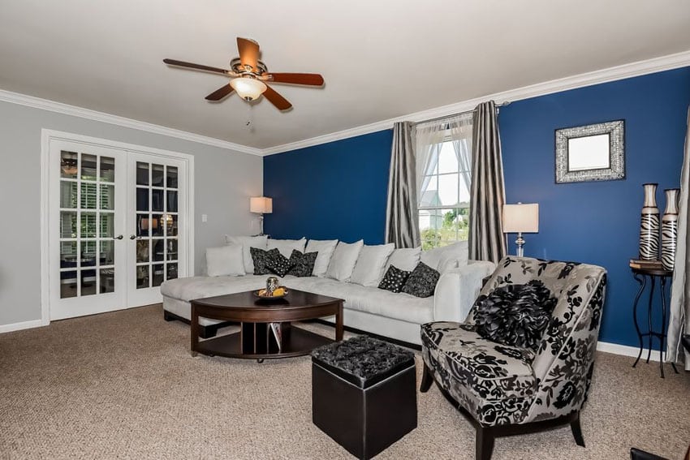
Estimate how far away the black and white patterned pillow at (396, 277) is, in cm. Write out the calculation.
Endpoints: (399, 268), (388, 291)
Physical size ≈ 26.3 cm
Size in pixels = sqrt((399 - 388)^2 + (291 - 268)^2) = 25 px
Focal length ≈ 350 px
Depth = focal length * physical size / size in pixels = 350 * 26.3 / 25 = 368.2 cm
